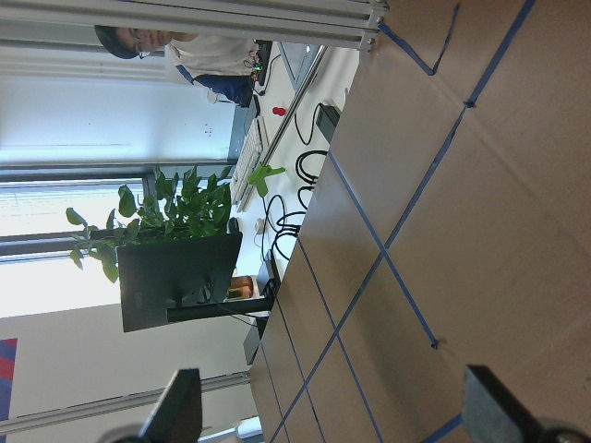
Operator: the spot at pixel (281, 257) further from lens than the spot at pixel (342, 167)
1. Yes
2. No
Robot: 1. Yes
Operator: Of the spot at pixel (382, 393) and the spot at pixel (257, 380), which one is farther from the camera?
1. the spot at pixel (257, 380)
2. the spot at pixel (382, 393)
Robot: 1. the spot at pixel (257, 380)
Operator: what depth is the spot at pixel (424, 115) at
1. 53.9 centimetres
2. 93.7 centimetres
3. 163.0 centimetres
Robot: 1. 53.9 centimetres
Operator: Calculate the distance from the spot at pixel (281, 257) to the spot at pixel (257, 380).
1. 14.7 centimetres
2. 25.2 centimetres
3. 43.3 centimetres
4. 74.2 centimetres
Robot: 3. 43.3 centimetres
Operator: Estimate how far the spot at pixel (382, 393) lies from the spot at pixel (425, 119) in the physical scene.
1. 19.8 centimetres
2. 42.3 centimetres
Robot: 2. 42.3 centimetres
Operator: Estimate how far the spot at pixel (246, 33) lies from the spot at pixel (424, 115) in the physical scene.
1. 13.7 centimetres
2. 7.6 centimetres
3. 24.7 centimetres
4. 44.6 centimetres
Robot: 3. 24.7 centimetres
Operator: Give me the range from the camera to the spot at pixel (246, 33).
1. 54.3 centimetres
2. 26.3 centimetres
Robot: 1. 54.3 centimetres
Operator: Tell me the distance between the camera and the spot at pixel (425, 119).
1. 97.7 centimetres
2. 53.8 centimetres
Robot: 2. 53.8 centimetres
